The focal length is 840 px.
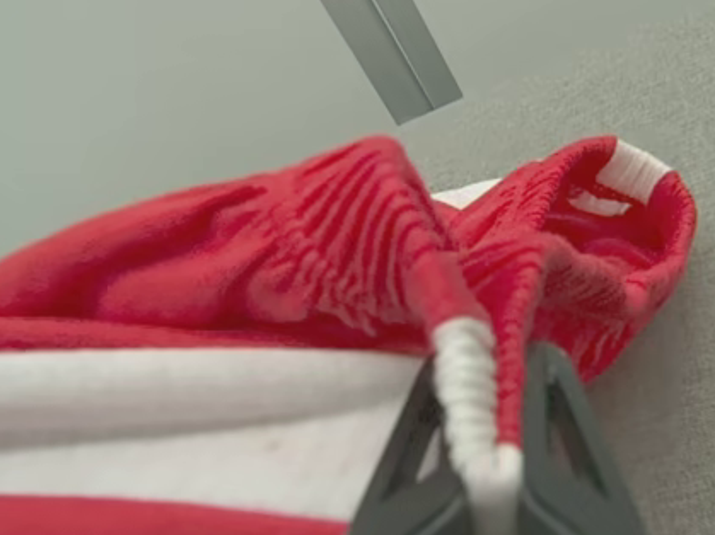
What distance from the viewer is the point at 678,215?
0.711 ft

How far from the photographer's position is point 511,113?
393 millimetres

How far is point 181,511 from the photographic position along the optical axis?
118 mm

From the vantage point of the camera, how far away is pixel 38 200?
94.2 cm

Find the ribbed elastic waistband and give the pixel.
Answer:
[377,220]

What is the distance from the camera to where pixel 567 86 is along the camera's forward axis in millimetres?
385

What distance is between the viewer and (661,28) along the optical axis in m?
0.39

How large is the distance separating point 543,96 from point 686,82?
0.262 feet

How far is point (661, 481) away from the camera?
193 mm

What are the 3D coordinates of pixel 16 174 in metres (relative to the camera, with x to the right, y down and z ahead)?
(-0.352, -0.095, 0.927)

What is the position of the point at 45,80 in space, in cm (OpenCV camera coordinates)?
(-29.5, -17.8, 85.1)

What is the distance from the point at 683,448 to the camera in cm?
19.6
